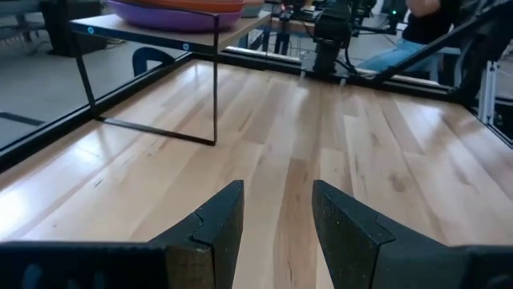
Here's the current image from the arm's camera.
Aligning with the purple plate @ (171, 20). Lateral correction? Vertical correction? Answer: left by 11.6 centimetres / up by 9.2 centimetres
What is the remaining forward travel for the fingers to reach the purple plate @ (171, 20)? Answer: 24.9 centimetres
